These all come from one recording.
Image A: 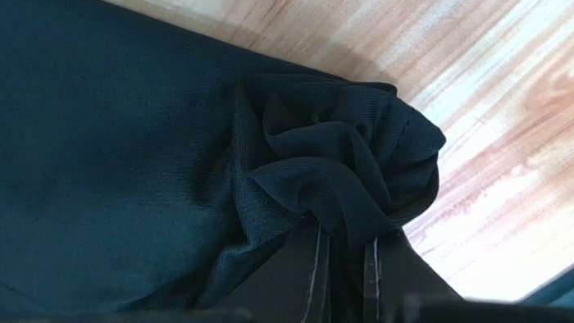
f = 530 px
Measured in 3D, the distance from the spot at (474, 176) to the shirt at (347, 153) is 0.058 m.
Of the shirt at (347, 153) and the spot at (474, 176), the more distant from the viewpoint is the spot at (474, 176).
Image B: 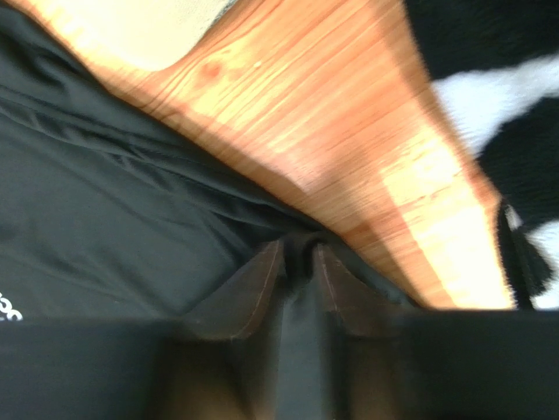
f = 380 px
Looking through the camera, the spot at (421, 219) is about 0.188 m away.
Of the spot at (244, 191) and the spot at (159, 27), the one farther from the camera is the spot at (244, 191).
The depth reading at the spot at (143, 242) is 0.242 m.
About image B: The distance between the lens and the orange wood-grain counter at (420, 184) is 0.182 m.
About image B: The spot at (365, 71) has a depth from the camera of 0.172 m.
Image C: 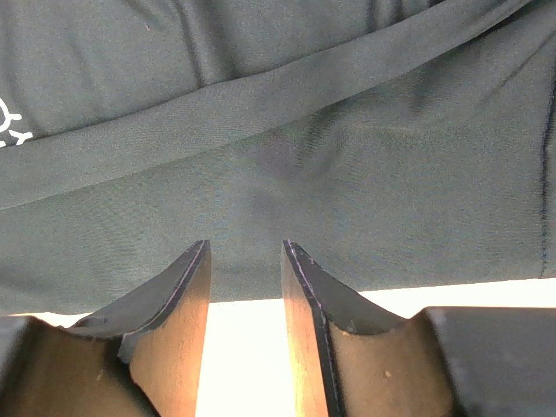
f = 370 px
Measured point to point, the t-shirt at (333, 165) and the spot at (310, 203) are 0.022 m apart.
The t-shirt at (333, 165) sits 0.182 m from the camera.
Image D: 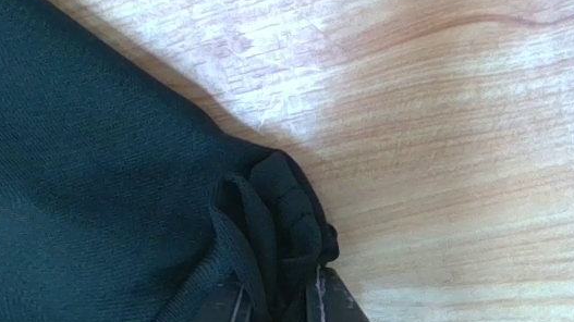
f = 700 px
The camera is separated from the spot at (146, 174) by 0.153 m.
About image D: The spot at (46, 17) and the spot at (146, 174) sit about 0.038 m from each other.
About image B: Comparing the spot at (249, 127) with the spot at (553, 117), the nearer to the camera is the spot at (553, 117).
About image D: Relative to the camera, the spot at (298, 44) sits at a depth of 0.137 m.
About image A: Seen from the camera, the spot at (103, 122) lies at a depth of 0.159 m.
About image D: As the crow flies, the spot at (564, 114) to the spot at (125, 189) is 0.092 m.
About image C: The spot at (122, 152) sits 0.189 m from the camera.
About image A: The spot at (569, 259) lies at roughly 0.196 m from the camera.
